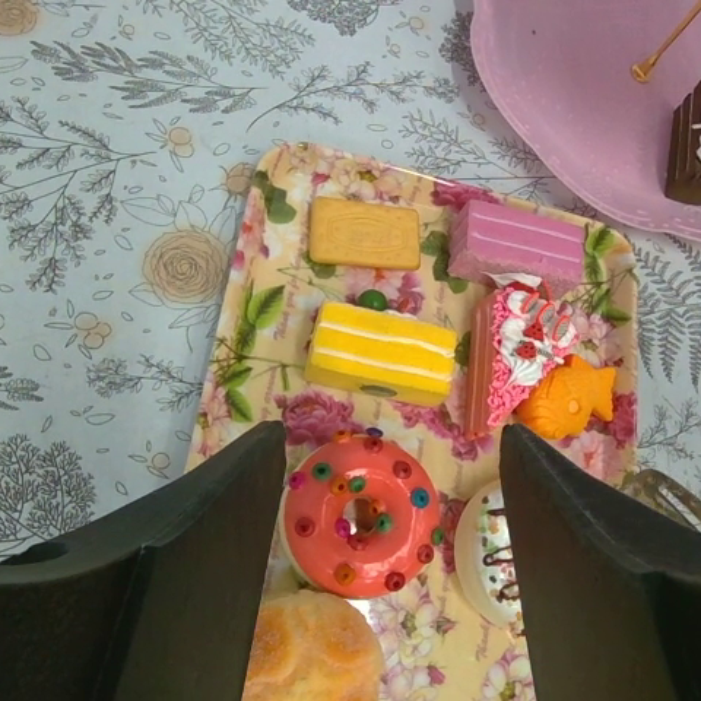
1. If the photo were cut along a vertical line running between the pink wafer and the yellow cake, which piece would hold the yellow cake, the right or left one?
left
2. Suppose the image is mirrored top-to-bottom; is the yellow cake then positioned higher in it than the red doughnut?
no
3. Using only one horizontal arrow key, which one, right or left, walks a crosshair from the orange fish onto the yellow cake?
left
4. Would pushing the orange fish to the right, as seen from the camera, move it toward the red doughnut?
no
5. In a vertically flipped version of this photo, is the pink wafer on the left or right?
right
